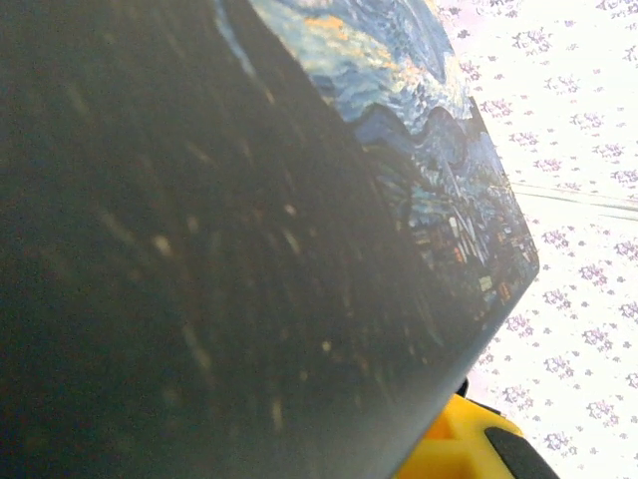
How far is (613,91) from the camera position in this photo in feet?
1.858

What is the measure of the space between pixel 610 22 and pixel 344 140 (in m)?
0.606

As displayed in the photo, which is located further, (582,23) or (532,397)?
(532,397)

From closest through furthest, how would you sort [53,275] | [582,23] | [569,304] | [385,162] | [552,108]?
[53,275], [385,162], [582,23], [552,108], [569,304]

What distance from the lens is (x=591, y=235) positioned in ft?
2.589

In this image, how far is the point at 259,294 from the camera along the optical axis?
0.047 metres

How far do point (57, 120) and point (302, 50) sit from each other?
0.127 feet

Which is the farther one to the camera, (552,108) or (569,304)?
(569,304)

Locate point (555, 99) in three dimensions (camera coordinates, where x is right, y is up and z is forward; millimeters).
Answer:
(355, 208, 575)

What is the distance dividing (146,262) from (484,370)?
73.1 centimetres

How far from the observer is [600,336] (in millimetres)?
708

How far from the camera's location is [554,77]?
0.546 meters

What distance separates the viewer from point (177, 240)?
0.042 meters

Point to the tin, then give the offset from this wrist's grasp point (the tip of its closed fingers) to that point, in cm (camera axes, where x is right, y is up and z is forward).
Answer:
(250,250), offset (-1.0, 3.3, -4.6)

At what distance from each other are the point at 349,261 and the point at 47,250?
0.123 feet

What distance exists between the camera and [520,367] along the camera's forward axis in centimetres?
66.8

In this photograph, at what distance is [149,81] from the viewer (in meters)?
0.043

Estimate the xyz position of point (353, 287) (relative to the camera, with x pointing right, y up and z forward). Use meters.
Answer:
(0.005, -0.007, 0.058)
